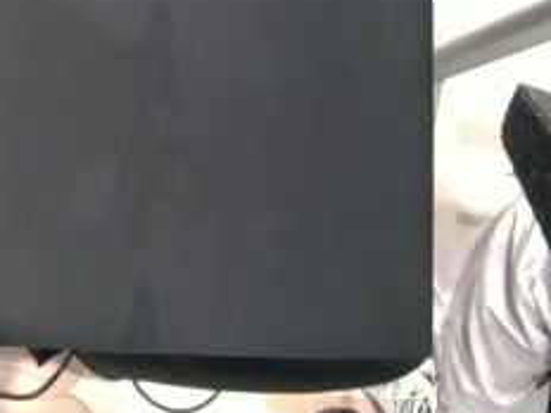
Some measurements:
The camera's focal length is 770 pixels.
measured depth of the point at <324, 136> (centimeters):
41
more distant: the point at <250, 411> or the point at <383, 248>:
point at <250, 411>
additional distance the point at <293, 198> beyond the point at <15, 15> (centimeters):
6
the point at <236, 278> camera depth (centimeters):
38
the point at <117, 112> distance from lens (centimeters):
36
